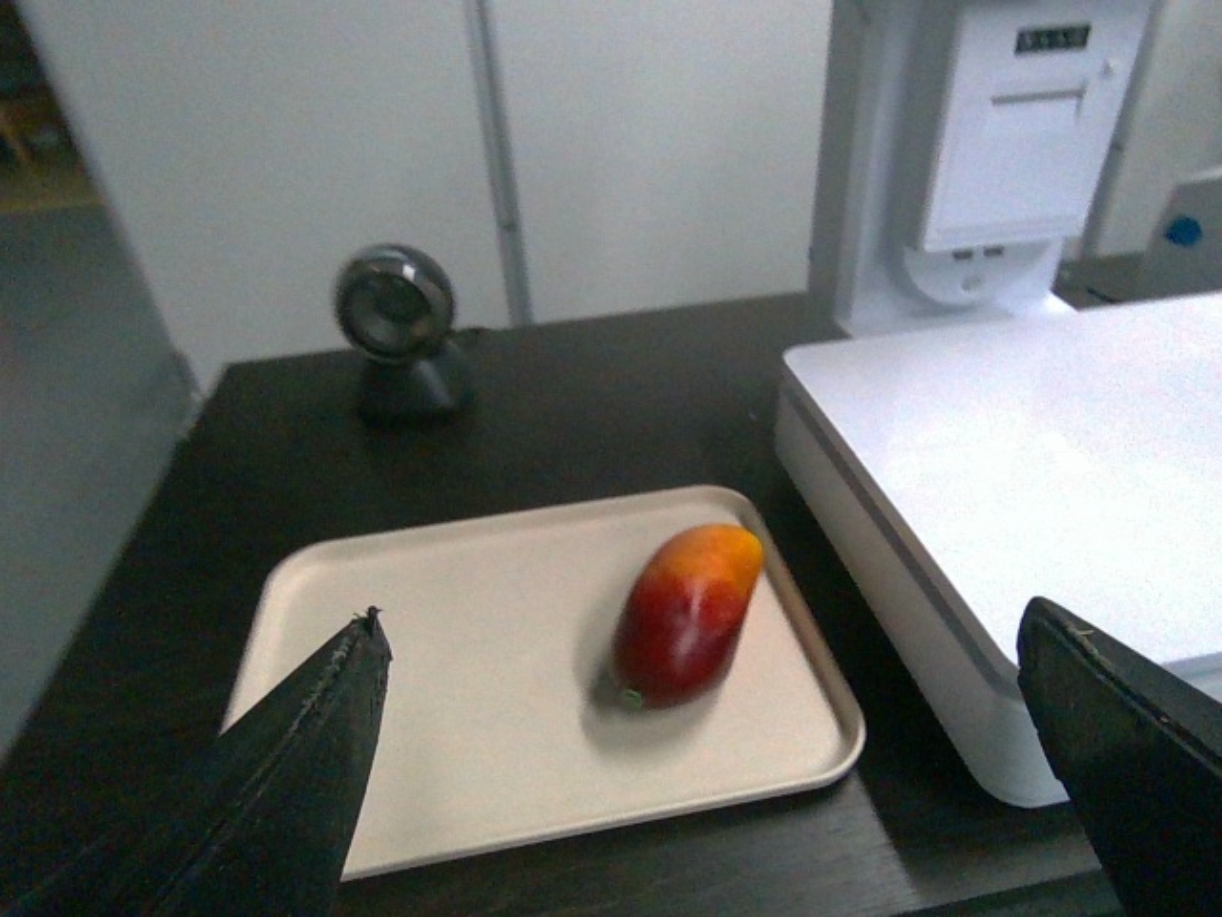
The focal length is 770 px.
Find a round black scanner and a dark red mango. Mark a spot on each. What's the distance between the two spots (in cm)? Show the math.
Round black scanner: at (398, 325), depth ≈ 58.9 cm
Dark red mango: at (688, 608), depth ≈ 36.1 cm
Gap across the image ≈ 27.1 cm
Depth gap = 58.9 − 36.1 = 22.8 cm
Total distance = √(gap across the image² + depth gap²) = √(27.1² + 22.8²) = 35.4 cm
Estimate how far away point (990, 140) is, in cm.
48.0
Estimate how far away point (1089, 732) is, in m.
0.086
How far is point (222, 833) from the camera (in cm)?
6.6
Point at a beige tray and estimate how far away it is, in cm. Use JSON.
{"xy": [487, 690], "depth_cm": 39.5}
